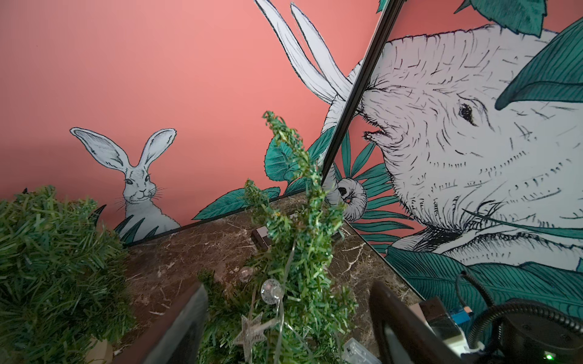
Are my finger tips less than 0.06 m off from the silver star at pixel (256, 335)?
nope
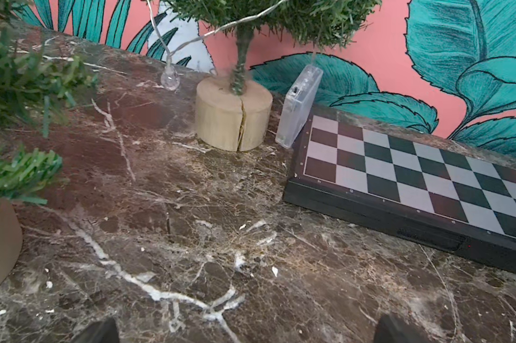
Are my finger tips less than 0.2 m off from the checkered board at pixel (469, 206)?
nope
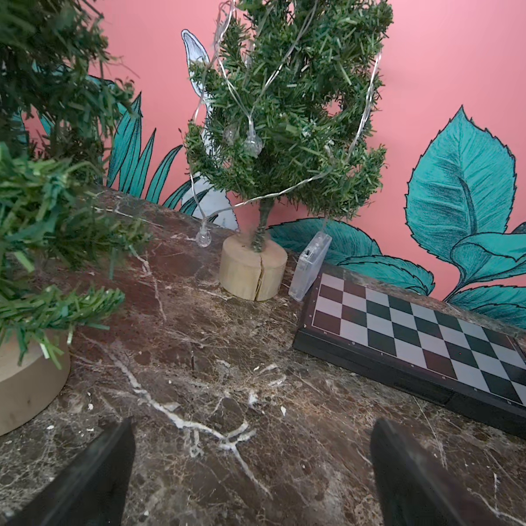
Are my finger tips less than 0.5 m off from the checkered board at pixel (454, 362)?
yep
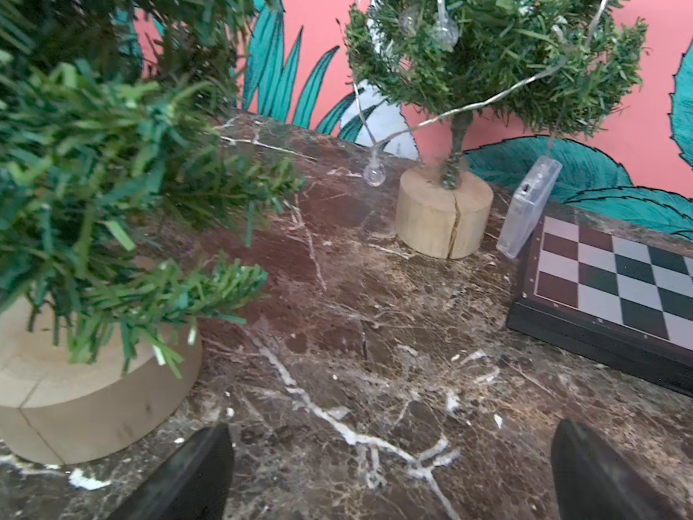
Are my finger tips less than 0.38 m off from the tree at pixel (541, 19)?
yep
